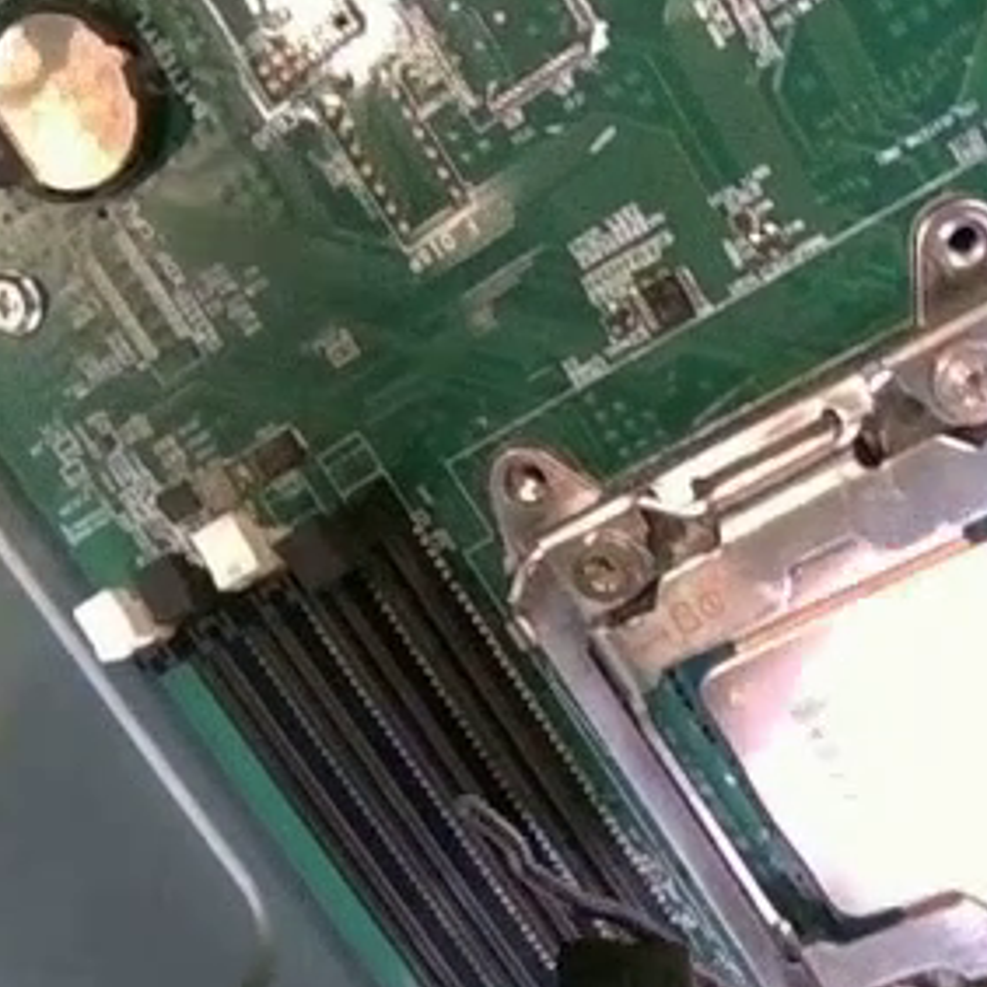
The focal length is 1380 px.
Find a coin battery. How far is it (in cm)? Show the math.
Position in the image: (61, 96)
Edge pixels: (17, 23), (122, 176)
Span in pixels = sqrt((122 - 17)^2 + (176 - 23)^2) = 186 px
True span: about 2.1 cm
Depth = focal length * true span / span in pixels = 1380 * 2.1 / 186 = 15.6 cm
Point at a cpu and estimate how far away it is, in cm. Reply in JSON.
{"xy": [939, 722], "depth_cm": 15.8}
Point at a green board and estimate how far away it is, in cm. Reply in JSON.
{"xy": [456, 159], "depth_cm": 15.6}
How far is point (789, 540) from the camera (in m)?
0.155
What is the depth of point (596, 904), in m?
0.187
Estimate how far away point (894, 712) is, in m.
0.159
